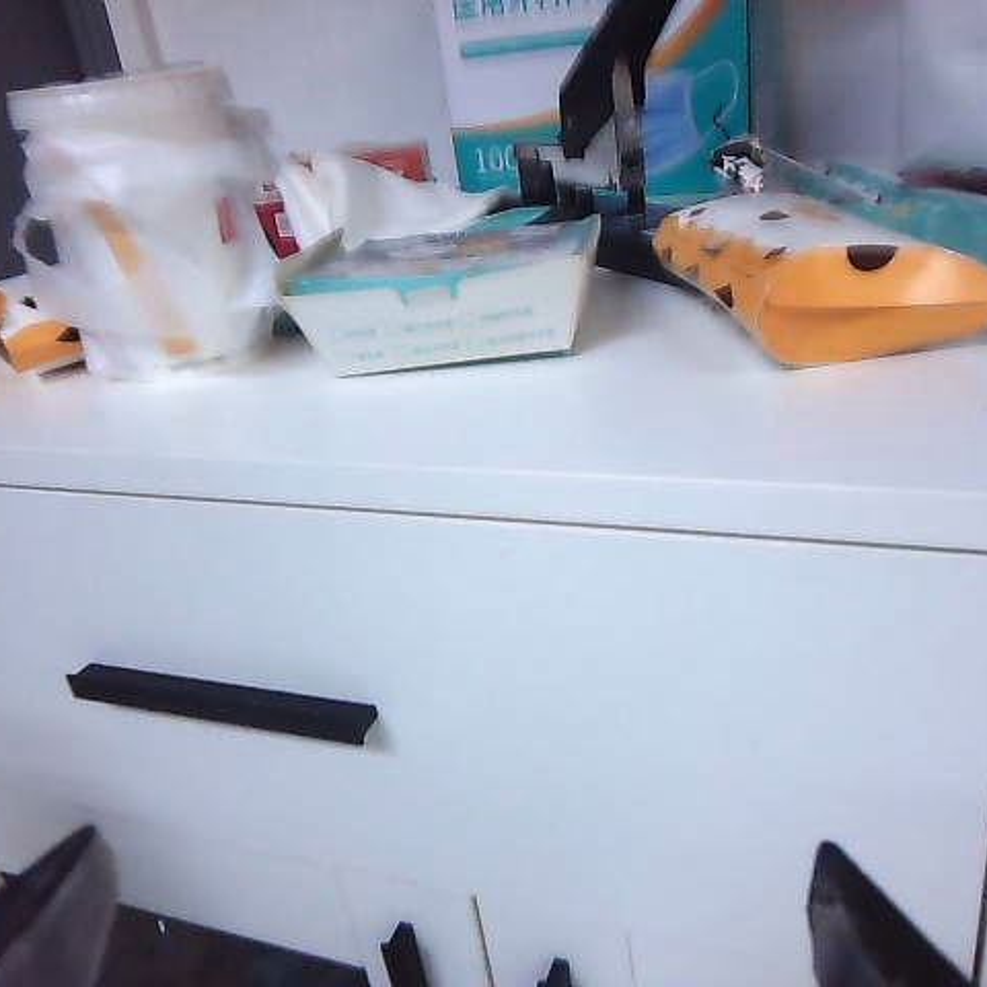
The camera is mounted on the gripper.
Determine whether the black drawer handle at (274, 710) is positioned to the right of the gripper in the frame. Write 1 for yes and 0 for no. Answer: 0
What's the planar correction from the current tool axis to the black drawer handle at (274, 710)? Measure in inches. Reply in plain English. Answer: The in-plane displacement from the gripper axis to the black drawer handle at (274, 710) amounts to 4.1 in to the left and 7.6 in down.
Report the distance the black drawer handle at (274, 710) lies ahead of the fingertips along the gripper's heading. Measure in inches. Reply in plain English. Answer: The black drawer handle at (274, 710) is 8.3 in ahead.
